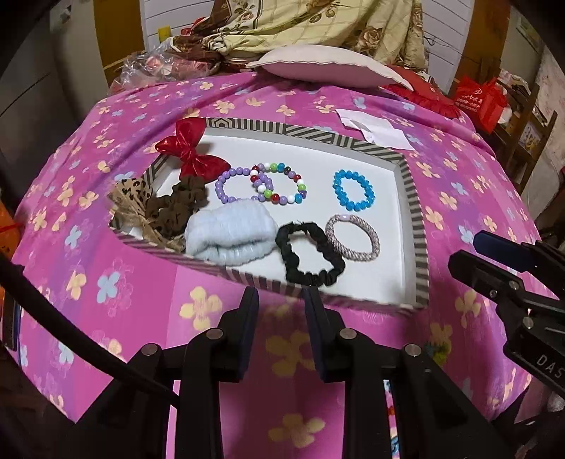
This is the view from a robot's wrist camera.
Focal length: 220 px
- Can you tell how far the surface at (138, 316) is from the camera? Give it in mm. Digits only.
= 171
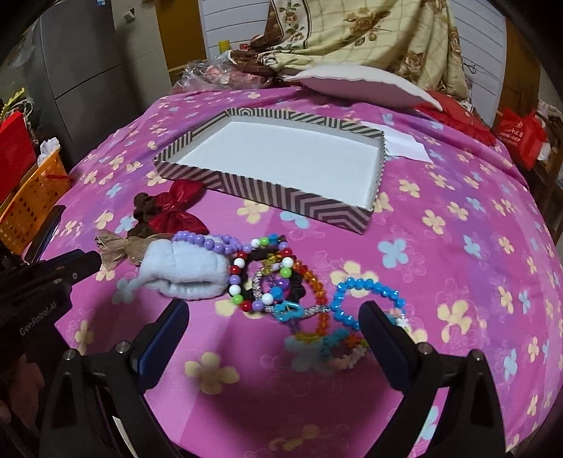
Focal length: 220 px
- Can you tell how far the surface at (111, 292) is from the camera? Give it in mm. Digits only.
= 197
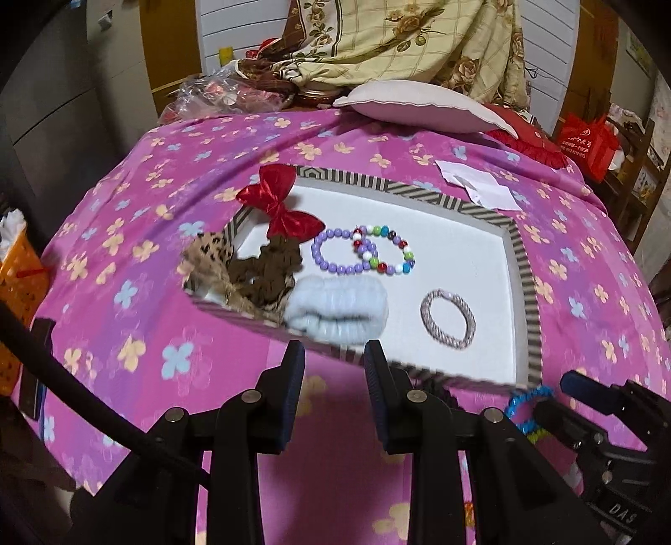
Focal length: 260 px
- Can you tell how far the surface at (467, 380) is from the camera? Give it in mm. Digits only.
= 166
